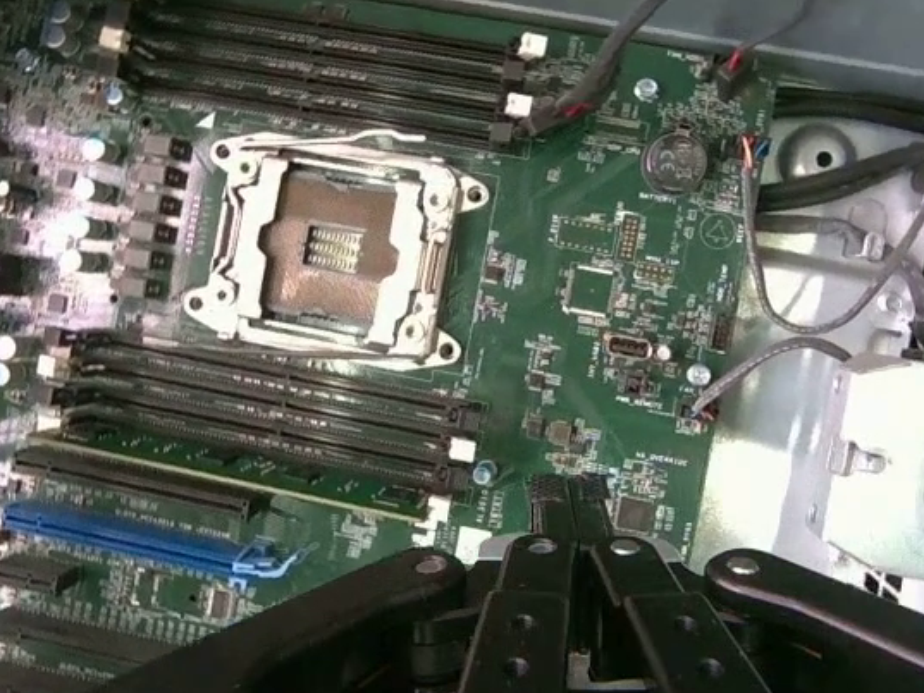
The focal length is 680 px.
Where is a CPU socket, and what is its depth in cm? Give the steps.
Pixel: (336, 227)
Edges: (219, 224), (445, 265)
Apparent size = sqrt((445 - 219)**2 + (265 - 224)**2) = 230 px
Physical size ~ 8.4 cm
Distance = focal length * physical size / apparent size = 680 * 8.4 / 230 = 24.8 cm
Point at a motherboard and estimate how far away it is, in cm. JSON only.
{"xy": [307, 306], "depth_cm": 24.2}
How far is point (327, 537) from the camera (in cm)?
24.4
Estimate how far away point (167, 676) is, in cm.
7.4
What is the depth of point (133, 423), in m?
0.246
